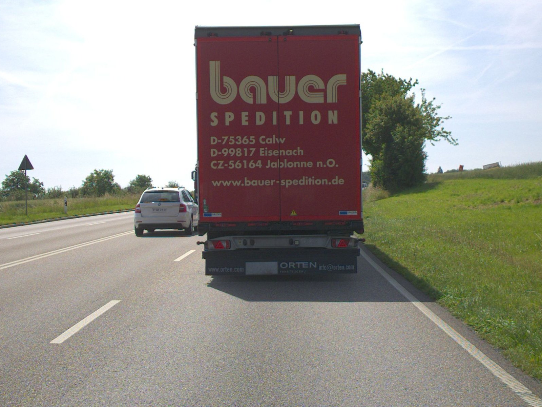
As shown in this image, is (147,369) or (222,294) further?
(222,294)

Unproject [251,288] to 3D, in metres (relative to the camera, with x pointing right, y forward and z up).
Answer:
(-0.28, 17.00, -1.24)

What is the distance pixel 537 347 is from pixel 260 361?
98.2 inches

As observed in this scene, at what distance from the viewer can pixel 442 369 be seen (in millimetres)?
9597

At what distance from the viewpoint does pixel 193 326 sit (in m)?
12.5

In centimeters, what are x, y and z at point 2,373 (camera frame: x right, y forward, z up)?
(-217, 937, -136)

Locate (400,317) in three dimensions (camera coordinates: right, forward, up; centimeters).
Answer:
(147, 1323, -129)

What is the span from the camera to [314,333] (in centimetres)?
1188

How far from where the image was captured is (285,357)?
10274 millimetres

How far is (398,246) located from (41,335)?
15432mm

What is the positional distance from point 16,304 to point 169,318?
2.81 metres

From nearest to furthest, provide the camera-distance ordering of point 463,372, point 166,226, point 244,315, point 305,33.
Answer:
point 463,372 → point 244,315 → point 305,33 → point 166,226

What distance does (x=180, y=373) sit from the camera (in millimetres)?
9232

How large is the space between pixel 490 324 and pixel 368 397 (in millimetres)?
4174

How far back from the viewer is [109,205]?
245 ft

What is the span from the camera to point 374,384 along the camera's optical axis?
29.2 ft

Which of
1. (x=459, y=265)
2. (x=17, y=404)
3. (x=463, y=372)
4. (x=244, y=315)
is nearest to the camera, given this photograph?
(x=17, y=404)

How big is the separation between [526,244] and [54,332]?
1605 centimetres

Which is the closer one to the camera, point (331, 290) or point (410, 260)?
point (331, 290)

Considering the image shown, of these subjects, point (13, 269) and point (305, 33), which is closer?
point (305, 33)

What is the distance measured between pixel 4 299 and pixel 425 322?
588cm

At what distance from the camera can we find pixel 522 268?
1942 centimetres

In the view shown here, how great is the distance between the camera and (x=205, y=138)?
17074 mm
